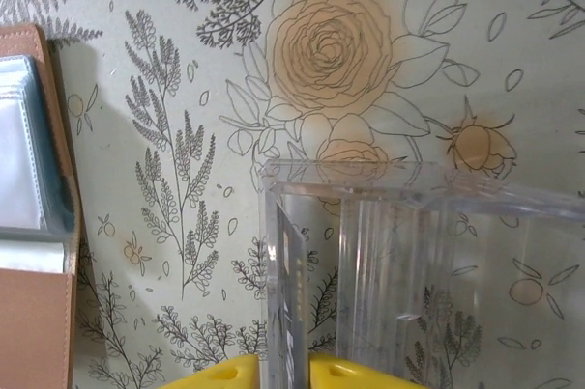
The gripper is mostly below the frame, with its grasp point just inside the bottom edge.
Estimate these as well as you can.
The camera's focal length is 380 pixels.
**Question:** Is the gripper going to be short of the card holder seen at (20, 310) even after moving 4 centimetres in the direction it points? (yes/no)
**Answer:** Yes.

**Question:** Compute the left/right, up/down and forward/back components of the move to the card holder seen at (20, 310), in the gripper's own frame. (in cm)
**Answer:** Left by 11.6 centimetres, down by 3.3 centimetres, forward by 6.7 centimetres.

